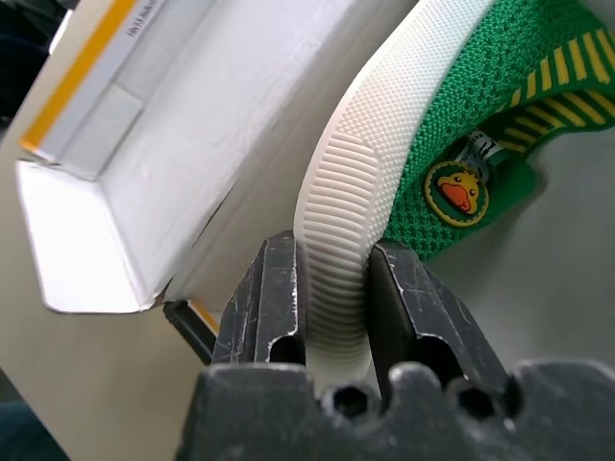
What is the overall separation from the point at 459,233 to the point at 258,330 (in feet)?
0.312

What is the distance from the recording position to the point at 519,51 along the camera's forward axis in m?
0.114

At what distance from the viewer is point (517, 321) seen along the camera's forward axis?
0.425 ft

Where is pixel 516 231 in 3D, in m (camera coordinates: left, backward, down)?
(-0.079, -0.139, 0.000)

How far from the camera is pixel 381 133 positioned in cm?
9.1

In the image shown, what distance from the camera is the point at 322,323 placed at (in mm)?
88

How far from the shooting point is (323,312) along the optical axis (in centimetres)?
8.7

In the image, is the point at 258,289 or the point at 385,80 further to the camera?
the point at 385,80

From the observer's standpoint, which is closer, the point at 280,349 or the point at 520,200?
the point at 280,349

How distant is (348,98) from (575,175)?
0.096 m

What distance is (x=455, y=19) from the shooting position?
10.6 centimetres

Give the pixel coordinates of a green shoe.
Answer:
(453, 143)

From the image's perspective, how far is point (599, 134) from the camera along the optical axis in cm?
13.1

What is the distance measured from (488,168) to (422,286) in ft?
0.289

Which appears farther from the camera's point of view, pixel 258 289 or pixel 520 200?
pixel 520 200

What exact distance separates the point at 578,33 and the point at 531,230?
0.065m

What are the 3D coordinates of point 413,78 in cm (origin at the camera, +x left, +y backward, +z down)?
(-2.9, -9.8, -4.0)

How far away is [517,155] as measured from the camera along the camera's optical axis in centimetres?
13.9
